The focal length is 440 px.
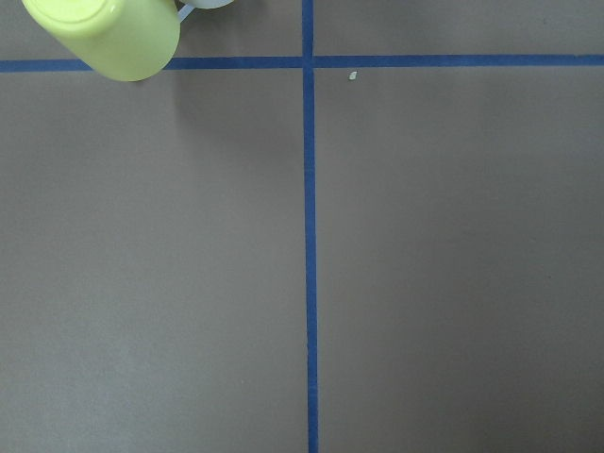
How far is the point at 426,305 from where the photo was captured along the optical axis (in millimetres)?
411

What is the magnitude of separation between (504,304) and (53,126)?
0.440 m

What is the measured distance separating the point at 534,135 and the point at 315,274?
23.1cm

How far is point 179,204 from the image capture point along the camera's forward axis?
1.301 feet

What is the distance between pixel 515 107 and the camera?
385mm

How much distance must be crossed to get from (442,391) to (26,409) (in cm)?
40.4

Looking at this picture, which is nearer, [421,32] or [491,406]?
[421,32]

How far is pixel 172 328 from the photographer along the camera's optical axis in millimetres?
414

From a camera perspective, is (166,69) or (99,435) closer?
(166,69)

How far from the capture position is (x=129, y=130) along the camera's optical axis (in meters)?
0.387

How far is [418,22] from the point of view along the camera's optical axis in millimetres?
375

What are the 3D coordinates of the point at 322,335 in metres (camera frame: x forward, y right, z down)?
(0.416, 0.019, 0.101)

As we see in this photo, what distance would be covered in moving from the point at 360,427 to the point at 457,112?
12.18 inches

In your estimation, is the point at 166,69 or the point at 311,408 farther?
the point at 311,408

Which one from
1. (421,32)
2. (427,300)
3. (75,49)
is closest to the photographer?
(75,49)

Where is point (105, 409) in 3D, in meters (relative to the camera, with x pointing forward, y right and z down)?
(0.426, -0.192, 0.175)

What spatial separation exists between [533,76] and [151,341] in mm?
420

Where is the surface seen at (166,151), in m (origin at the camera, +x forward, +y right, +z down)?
(0.390, -0.121, -0.069)

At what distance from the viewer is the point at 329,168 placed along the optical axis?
0.392 m

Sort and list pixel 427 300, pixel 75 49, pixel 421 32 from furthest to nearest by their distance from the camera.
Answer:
pixel 427 300, pixel 421 32, pixel 75 49

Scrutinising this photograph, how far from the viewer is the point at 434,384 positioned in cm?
42.3

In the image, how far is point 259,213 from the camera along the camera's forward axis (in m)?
0.398

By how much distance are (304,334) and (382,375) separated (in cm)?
8.6
